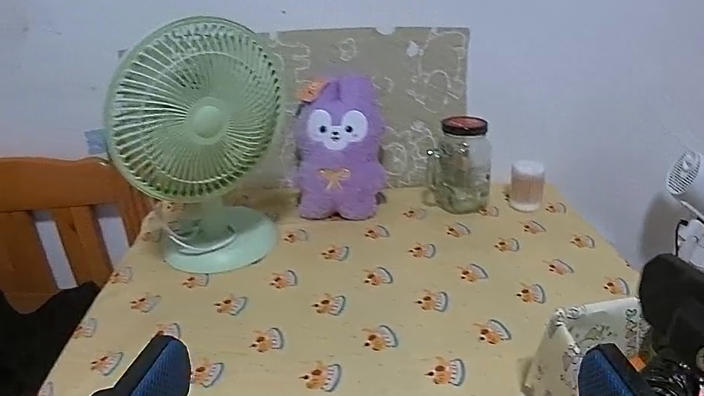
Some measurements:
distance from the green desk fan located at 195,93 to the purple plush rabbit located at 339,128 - 26.8 centimetres
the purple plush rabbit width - 12.4 centimetres
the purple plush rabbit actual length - 22.0 centimetres
